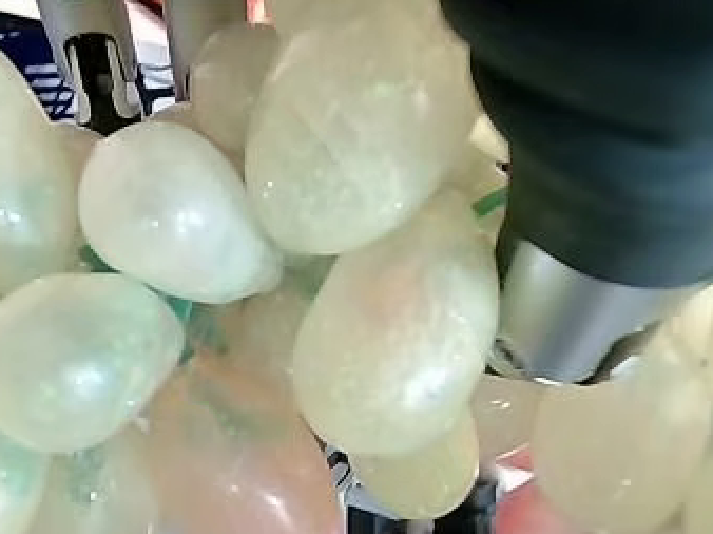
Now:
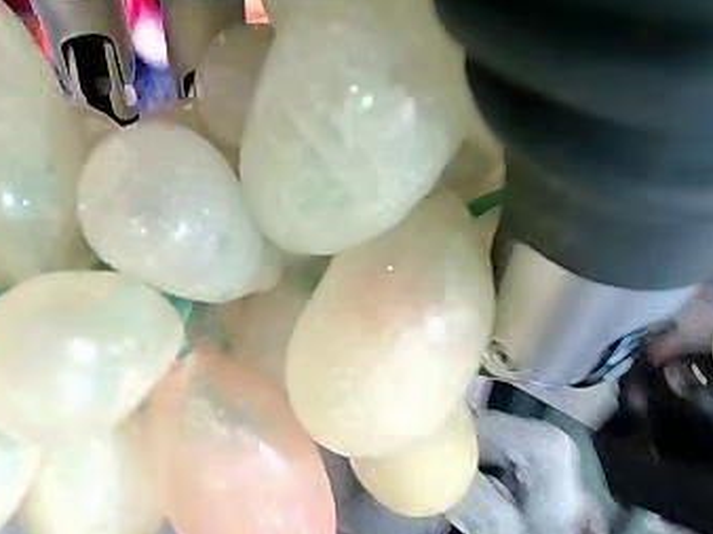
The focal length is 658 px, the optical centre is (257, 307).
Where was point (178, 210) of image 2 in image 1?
moved
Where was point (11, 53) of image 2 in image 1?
moved
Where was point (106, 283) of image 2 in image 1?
moved
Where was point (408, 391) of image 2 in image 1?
moved
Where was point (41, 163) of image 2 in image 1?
moved
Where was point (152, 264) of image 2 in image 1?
moved
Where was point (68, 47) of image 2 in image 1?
on the gripper
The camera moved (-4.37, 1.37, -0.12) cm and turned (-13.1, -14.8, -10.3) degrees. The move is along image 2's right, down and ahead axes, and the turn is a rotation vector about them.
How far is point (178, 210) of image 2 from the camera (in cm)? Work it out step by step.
In image 1: it moved, so can't triangulate
Depth by eye ≈ 7.8 cm
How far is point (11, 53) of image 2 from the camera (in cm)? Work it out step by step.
In image 1: it moved, so can't triangulate
Depth by eye ≈ 8.7 cm
